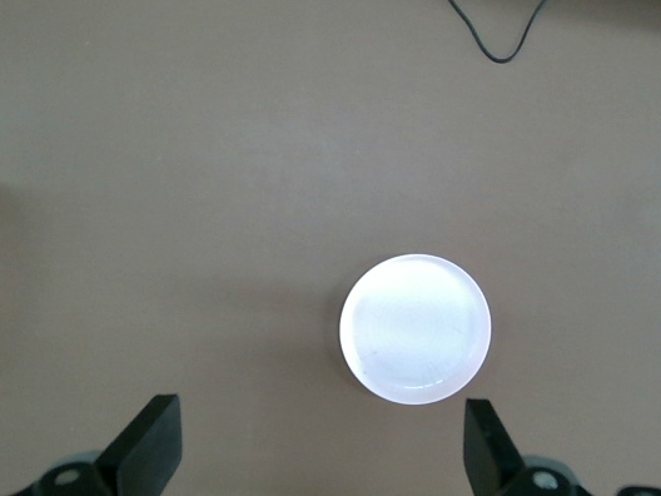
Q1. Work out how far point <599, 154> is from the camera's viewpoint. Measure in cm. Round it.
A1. 59 cm

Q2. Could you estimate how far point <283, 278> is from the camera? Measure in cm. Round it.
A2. 60 cm

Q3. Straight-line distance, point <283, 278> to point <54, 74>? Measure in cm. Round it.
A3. 37 cm

